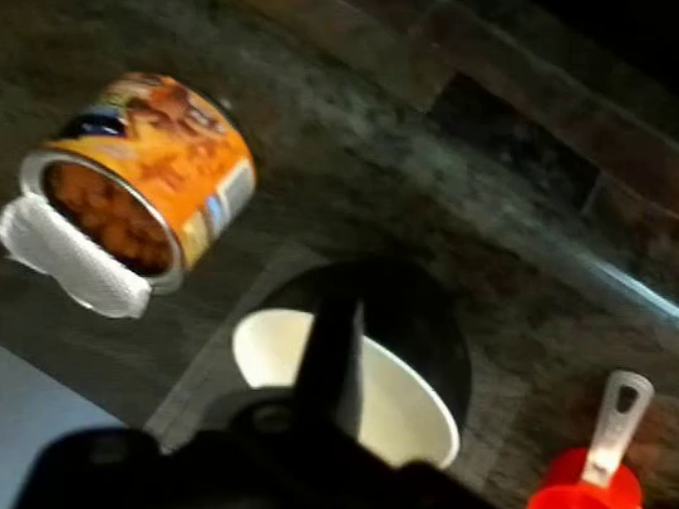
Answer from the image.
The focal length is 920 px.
(1) Distance, the surface at (353,25) to the bowl at (411,414)? No need to be exact.
Solution: 22 cm
(2) Does the orange can at (172,158) lie farther from the camera than the surface at (652,222)?
Solution: no
(3) Depth reading at the bowl at (411,414)? No need to be exact.
Solution: 43 cm
